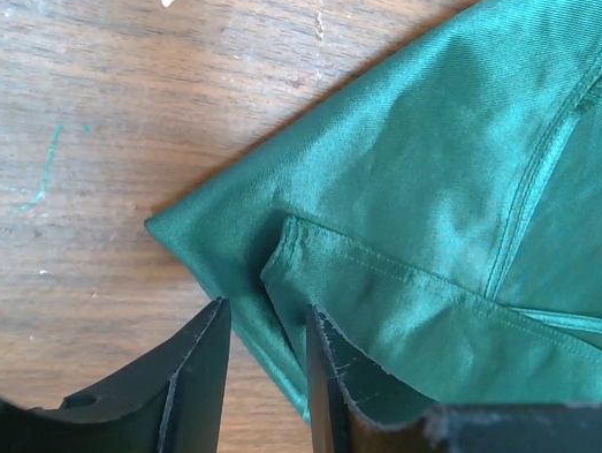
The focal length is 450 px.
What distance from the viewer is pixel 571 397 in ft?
0.82

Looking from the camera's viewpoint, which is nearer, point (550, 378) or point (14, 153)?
point (14, 153)

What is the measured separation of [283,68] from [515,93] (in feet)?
0.29

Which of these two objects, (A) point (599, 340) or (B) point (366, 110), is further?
(A) point (599, 340)

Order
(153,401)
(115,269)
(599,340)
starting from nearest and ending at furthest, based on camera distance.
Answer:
1. (153,401)
2. (115,269)
3. (599,340)

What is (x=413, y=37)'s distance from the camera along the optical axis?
0.16 m

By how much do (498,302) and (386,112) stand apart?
0.11m

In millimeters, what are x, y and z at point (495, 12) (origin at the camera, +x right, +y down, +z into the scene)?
(66, -73, 155)

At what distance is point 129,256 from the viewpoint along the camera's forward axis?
0.526 feet

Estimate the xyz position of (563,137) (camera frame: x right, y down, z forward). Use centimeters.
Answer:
(10.8, -3.7, 18.7)

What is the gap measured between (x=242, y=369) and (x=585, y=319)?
17.8 cm

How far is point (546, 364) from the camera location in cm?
23.6

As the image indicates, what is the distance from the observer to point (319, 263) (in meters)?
0.17

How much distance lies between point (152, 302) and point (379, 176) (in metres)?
0.10

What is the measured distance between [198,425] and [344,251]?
9.4 centimetres

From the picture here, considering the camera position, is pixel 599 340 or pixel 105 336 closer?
pixel 105 336

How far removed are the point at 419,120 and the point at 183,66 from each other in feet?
0.28

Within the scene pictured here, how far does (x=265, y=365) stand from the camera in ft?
0.60

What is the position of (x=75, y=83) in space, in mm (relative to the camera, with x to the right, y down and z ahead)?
(-69, -44, 137)

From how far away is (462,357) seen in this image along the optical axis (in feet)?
0.71

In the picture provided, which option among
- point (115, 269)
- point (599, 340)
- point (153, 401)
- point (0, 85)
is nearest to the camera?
point (153, 401)

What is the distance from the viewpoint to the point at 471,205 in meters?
0.19

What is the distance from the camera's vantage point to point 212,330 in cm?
11.5
